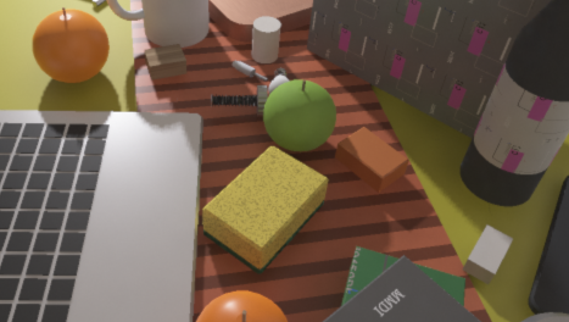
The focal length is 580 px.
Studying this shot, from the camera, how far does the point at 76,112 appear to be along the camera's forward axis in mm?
506

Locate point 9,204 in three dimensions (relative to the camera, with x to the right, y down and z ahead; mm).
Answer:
(-211, 33, 433)

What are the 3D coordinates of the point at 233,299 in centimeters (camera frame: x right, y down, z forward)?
(-3.1, 8.2, 35.5)

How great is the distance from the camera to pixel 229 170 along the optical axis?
19.42 inches

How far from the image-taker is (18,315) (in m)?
0.376

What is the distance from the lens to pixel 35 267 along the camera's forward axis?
40.0 cm

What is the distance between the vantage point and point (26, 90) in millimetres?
541

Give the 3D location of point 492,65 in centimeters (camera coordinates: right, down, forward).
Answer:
(17.0, -7.9, 48.8)

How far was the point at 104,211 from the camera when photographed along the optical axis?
43.8 centimetres

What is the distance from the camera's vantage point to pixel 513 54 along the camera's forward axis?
0.421 meters

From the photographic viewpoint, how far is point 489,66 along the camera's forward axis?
490mm

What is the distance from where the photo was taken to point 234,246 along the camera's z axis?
426mm
